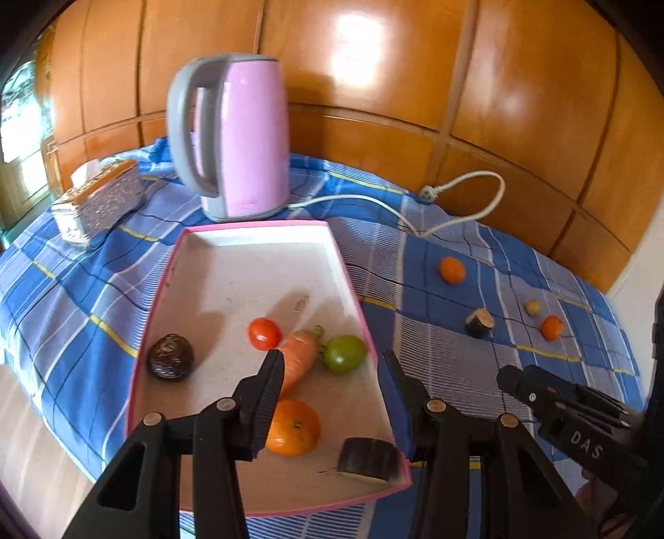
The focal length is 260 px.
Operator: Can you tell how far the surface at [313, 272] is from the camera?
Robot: Around 0.288 metres.
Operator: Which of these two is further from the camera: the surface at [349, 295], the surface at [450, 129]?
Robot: The surface at [450, 129].
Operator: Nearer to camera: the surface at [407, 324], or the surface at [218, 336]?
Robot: The surface at [218, 336].
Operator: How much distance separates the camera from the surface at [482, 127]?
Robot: Around 0.350 metres.
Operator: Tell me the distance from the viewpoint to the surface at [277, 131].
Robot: Around 0.287 metres.
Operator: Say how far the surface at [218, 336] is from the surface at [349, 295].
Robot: Around 0.128 metres.
